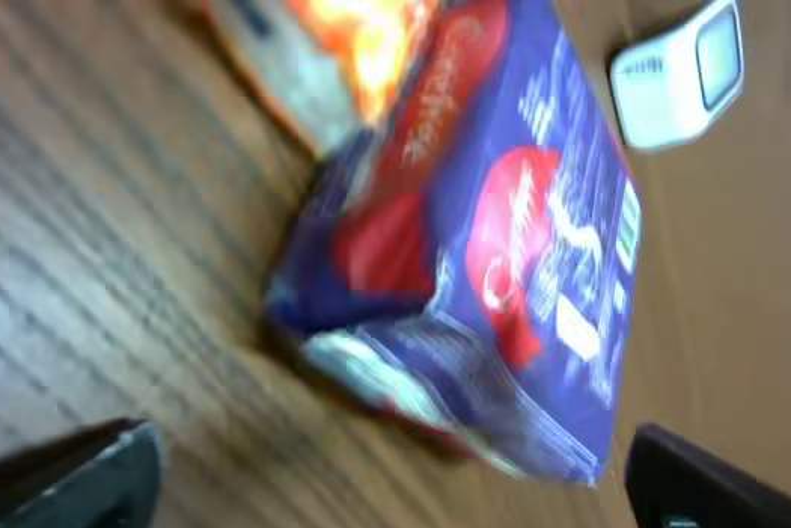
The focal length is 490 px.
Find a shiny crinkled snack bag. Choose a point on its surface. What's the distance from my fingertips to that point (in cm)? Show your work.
Where the fingertips would meet: at (389, 449), depth ≈ 9.5 cm
Shiny crinkled snack bag: at (449, 296), depth ≈ 10.0 cm
Forward = object depth − fingertip depth = 10.0 − 9.5 = 0.5 cm
Right of the fingertips ≈ 1.2 cm
Down from the fingertips ≈ -2.9 cm
Distance = √(forward² + right² + down²) = √(0.5² + 1.2² + (-2.9)²) = 3.2 cm
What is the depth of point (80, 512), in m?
0.073
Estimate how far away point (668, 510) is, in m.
0.081
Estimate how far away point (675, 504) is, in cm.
7.9
